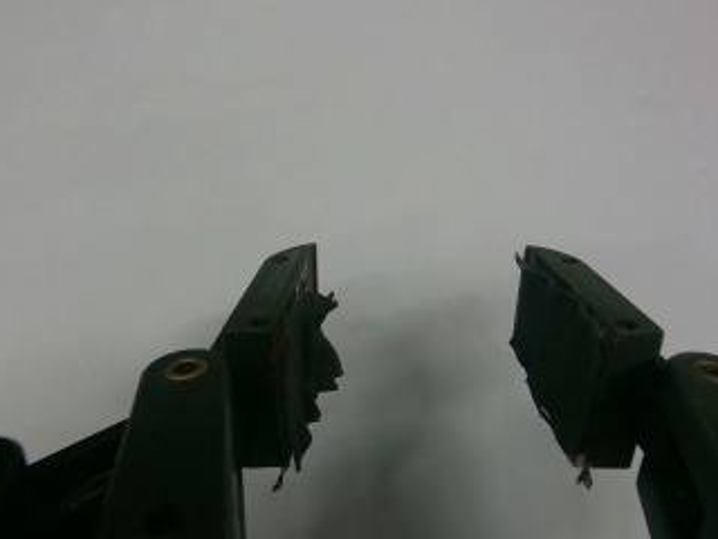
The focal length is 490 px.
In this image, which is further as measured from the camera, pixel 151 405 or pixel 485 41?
pixel 485 41

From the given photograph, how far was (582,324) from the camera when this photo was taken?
0.247 feet

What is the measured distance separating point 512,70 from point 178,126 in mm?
136

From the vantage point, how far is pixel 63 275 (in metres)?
0.15

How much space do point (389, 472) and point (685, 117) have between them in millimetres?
172

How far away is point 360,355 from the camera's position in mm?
129

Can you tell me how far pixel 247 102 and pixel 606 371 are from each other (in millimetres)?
168

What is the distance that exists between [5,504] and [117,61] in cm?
20.6

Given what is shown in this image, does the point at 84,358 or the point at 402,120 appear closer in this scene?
the point at 84,358

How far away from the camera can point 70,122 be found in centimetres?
18.7

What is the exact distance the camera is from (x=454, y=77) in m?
0.20

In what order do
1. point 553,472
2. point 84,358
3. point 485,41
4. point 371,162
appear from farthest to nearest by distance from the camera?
point 485,41
point 371,162
point 84,358
point 553,472

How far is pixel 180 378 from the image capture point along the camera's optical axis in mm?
66

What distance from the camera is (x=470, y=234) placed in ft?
0.50

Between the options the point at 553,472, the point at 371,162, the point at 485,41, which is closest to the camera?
the point at 553,472

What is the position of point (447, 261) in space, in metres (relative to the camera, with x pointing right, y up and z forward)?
(0.027, 0.002, 0.146)

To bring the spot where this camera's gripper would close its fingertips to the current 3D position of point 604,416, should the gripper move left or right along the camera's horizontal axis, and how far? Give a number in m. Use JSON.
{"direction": "right", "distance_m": 0.023}

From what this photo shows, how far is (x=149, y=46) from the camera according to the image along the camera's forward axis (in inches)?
8.49

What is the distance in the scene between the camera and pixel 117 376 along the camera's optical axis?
0.421 ft

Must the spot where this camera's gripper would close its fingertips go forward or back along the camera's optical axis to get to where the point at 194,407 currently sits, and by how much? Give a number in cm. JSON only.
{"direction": "back", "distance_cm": 5.1}

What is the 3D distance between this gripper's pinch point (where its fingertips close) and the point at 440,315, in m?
0.03

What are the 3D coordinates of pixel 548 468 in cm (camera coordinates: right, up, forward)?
(4.4, -4.6, 11.1)

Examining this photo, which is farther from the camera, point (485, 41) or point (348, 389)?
point (485, 41)

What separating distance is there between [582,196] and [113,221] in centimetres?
15.4

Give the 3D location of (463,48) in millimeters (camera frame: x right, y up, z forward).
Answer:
(46, 97, 210)

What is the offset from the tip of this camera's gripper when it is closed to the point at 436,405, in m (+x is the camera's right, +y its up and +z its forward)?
(0.005, -0.027, 0.008)

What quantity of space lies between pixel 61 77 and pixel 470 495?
220 mm
